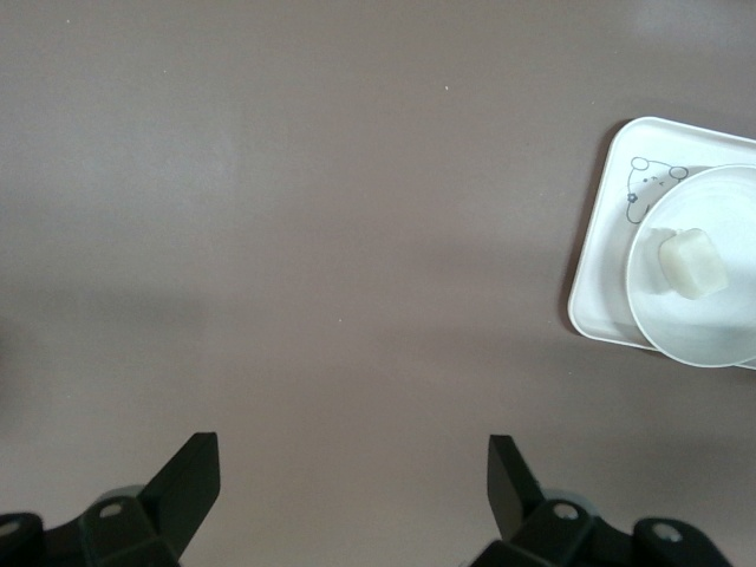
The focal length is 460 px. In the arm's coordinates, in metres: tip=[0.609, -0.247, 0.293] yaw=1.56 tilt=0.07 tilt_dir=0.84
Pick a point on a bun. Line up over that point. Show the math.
Bun: pixel (689, 264)
Going straight down, the gripper lands at: (356, 311)
Offset right in the picture ~ 0.325 m
Offset up in the picture ~ 0.042 m
Picture right, in the arm's axes = (cos(yaw), sin(yaw)) = (cos(1.56), sin(1.56)) = (0.011, 1.000)
Picture up, in the arm's axes = (-sin(yaw), cos(yaw)) = (-1.000, 0.011)
Move = offset right * picture right + offset up * picture up = 0.325 * (0.011, 1.000) + 0.042 * (-1.000, 0.011) = (-0.038, 0.325) m
Target = tip + move = (0.609, -0.247) + (-0.038, 0.325) = (0.571, 0.078) m
Distance to move = sqrt((-0.038)**2 + 0.325**2) = 0.327 m
Already lined up (within 0.02 m)? 0.327 >= 0.02, so no
